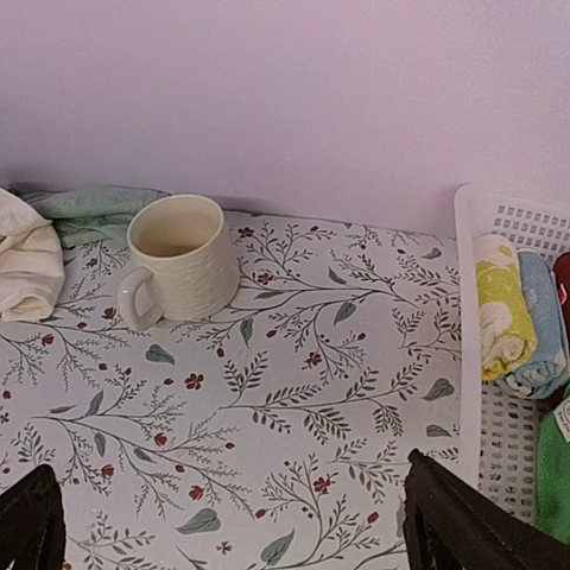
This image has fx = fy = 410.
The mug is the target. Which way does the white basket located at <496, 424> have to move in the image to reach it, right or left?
Left

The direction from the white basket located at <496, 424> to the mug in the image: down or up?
Up

